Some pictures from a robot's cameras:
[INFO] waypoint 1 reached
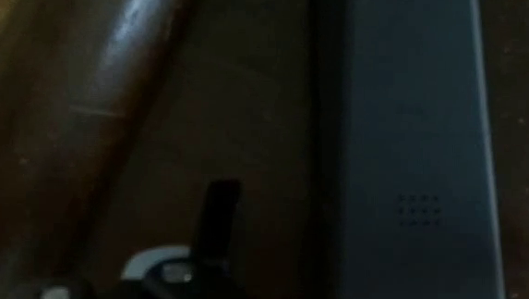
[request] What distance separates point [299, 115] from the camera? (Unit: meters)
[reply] 0.186 m
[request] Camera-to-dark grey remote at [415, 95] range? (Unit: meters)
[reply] 0.164 m
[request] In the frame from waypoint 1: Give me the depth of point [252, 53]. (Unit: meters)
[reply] 0.189 m
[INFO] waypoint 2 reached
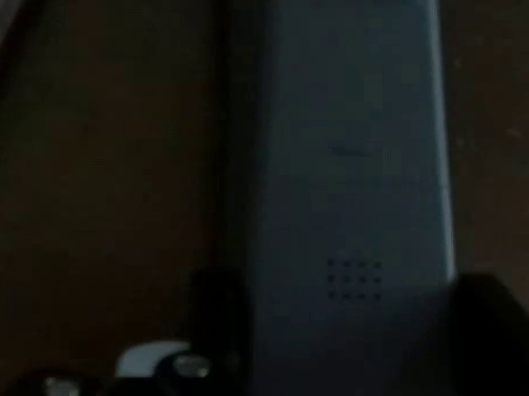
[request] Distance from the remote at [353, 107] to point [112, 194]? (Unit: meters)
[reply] 0.061 m
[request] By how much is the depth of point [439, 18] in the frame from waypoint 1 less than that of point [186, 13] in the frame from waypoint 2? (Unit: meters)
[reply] 0.037 m
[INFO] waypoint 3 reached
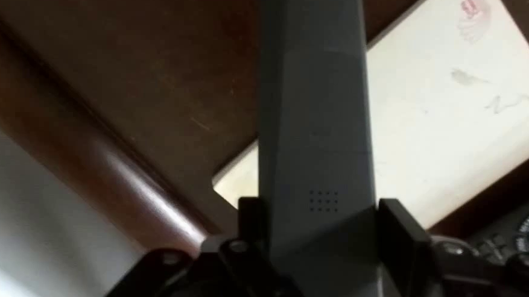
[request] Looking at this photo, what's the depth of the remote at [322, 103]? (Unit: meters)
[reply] 0.167 m
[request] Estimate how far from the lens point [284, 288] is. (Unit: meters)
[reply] 0.098 m
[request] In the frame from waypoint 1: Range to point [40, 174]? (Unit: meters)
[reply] 0.161 m
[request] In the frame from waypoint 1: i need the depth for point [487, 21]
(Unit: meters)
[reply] 0.195 m
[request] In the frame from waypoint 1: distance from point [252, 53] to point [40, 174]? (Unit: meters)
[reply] 0.065 m
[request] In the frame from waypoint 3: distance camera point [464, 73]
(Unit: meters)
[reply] 0.265 m
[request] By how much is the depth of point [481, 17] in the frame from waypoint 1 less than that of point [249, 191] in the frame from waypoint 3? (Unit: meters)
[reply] 0.096 m
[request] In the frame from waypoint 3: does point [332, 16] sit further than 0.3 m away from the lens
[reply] no
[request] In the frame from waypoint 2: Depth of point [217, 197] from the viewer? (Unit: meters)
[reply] 0.199 m
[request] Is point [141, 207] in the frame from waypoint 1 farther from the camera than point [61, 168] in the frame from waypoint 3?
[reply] no
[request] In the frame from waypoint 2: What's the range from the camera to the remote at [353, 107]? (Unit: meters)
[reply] 0.170 m
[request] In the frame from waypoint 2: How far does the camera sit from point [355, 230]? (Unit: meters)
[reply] 0.162 m
